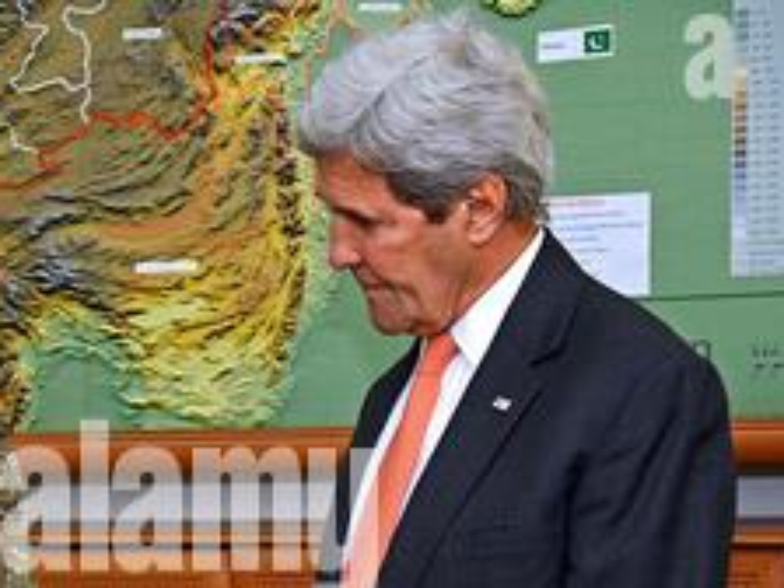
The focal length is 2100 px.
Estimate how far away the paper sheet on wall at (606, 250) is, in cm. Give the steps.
Edge pixels: (628, 191), (628, 296)
Real span ≈ 16.6 cm
Span in pixels = 296 - 191 = 105 px
Distance = focal length × real span / span in pixels = 2100 × 16.6 / 105 = 332.0 cm
